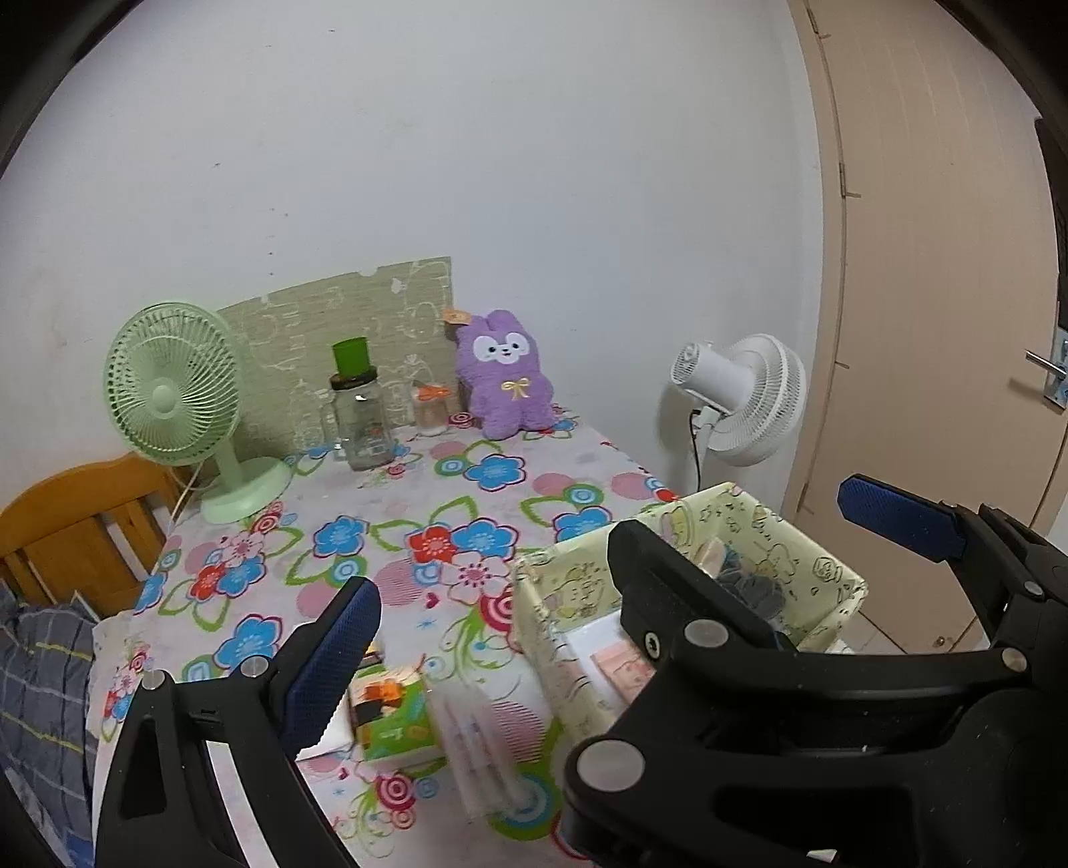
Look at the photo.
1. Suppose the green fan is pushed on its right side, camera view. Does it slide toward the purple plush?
No
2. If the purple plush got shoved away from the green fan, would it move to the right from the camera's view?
Yes
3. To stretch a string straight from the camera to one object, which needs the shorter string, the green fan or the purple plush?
The green fan
